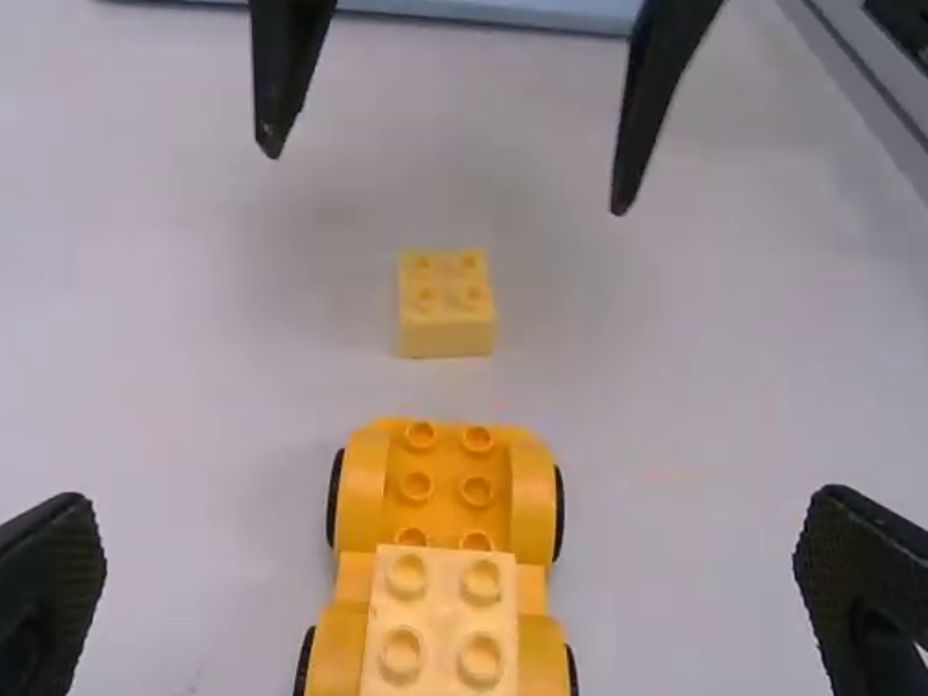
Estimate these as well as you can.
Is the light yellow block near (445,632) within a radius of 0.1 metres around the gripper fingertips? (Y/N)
Y

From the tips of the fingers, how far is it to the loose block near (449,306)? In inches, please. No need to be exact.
6

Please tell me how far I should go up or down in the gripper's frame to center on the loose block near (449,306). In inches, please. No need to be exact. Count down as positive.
2

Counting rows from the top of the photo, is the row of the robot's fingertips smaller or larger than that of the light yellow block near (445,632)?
smaller

